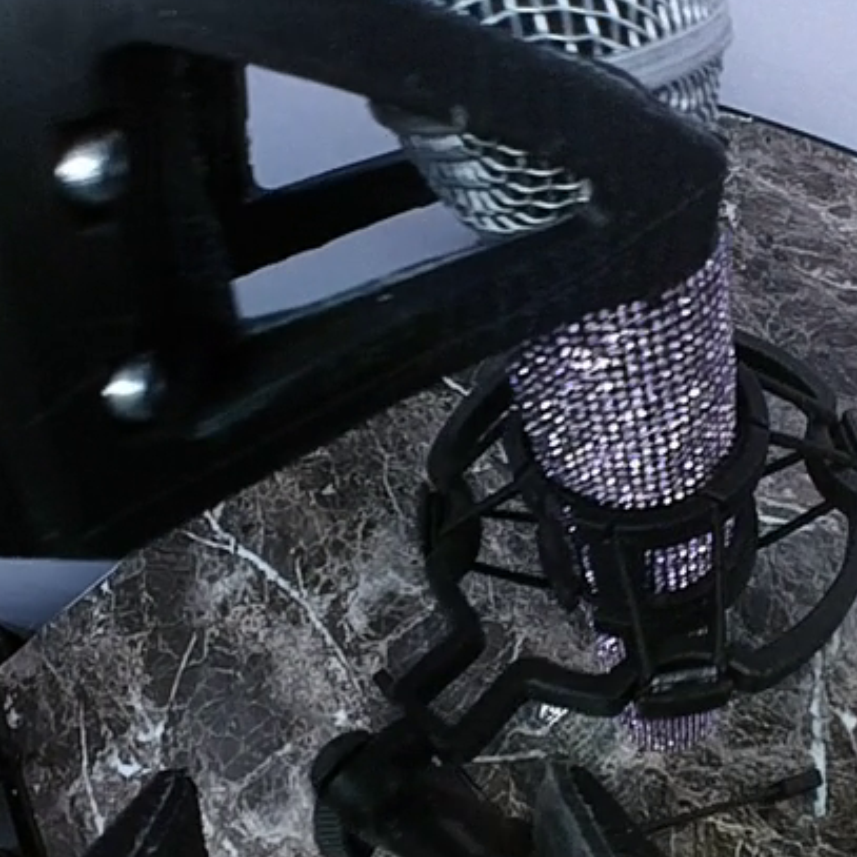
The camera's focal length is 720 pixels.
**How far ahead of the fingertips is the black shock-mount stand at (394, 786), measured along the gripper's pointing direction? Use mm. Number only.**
14

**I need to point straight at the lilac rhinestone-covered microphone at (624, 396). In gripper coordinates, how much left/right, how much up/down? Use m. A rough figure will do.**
right by 0.04, then up by 0.05

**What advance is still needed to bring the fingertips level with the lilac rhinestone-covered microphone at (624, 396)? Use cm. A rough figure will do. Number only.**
3

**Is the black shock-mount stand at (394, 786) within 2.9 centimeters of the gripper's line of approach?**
yes

